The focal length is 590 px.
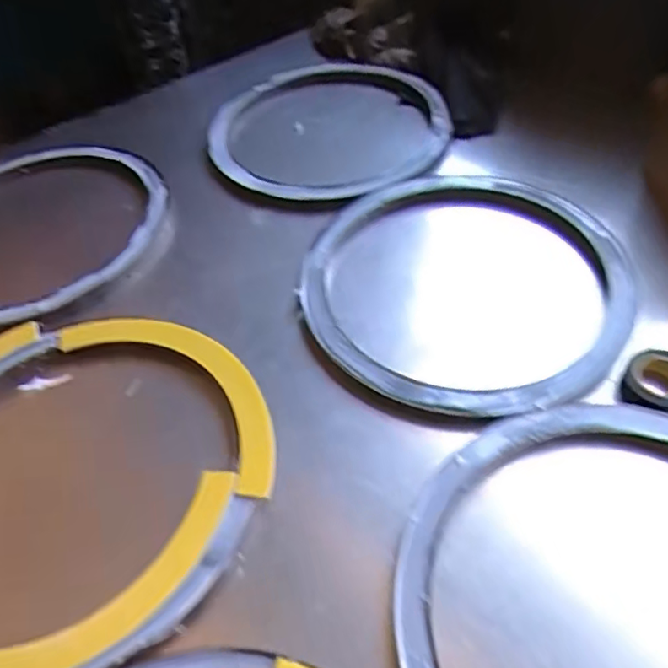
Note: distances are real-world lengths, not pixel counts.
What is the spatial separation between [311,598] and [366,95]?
72.1cm

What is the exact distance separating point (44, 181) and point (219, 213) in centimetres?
24.9

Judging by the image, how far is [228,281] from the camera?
0.653 meters

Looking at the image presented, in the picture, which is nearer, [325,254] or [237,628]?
[237,628]

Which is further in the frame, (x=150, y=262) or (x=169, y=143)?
(x=169, y=143)

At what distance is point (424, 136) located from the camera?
32.45 inches

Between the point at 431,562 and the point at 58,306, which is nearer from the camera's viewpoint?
the point at 431,562

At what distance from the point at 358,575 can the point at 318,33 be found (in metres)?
0.888

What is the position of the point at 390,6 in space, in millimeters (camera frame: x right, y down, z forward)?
(106, -613, 1094)

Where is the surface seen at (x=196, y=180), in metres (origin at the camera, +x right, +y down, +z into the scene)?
(-0.189, -0.209, 0.800)

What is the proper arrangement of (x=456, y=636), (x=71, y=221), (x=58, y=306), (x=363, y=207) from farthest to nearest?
(x=71, y=221)
(x=363, y=207)
(x=58, y=306)
(x=456, y=636)

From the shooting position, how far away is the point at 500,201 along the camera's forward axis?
0.707 metres

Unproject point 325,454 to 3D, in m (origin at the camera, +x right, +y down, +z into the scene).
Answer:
(-0.008, 0.107, 0.523)

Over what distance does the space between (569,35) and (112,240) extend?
858 millimetres

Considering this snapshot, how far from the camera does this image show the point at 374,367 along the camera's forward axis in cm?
54.9

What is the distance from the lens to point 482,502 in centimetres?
47.7

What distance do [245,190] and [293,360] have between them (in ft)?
0.964

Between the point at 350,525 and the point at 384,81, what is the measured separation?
2.281 ft

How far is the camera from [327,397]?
1.820 feet

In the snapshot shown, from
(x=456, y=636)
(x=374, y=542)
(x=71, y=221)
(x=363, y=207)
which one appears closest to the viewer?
(x=456, y=636)

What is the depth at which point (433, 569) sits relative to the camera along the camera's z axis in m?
0.433

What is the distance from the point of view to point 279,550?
465mm

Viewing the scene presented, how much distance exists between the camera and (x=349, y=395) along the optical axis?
551mm
